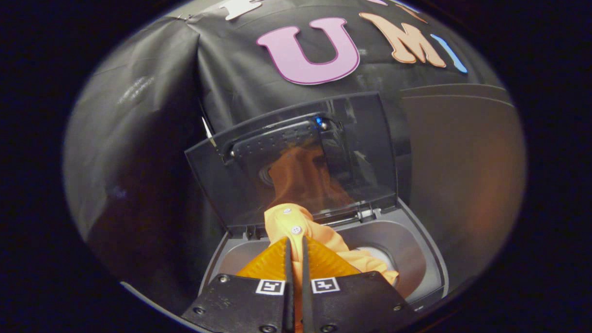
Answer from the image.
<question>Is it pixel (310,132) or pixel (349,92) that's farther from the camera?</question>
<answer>pixel (349,92)</answer>
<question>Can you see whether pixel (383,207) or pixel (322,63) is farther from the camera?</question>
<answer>pixel (322,63)</answer>
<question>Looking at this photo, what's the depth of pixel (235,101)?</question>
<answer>approx. 0.440 m</answer>
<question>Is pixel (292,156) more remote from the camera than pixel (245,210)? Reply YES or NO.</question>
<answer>NO</answer>
